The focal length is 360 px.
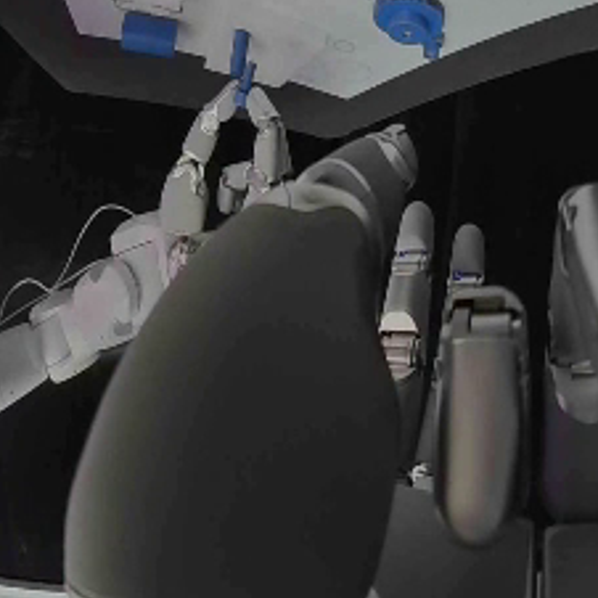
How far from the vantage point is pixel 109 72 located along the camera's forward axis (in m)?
0.446

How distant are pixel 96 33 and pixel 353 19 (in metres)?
0.271

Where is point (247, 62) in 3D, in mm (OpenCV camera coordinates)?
(-60, -202, 352)

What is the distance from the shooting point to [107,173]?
1.011 metres

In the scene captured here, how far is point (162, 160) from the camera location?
3.633ft

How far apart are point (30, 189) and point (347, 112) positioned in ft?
3.075

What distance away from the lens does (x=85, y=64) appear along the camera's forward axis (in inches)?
16.52

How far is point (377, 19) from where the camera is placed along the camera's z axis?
0.236 m

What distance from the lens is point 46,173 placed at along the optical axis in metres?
0.898

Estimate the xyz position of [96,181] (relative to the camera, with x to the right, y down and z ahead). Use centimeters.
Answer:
(-62.7, -27.7, 99.1)

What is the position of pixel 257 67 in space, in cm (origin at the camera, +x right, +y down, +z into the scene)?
(-5.0, -20.6, 36.9)

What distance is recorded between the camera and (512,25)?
211 millimetres

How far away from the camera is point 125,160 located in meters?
1.043

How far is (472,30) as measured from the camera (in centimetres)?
23.4

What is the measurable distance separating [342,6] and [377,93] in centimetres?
20.1

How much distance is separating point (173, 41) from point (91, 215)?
0.866 meters
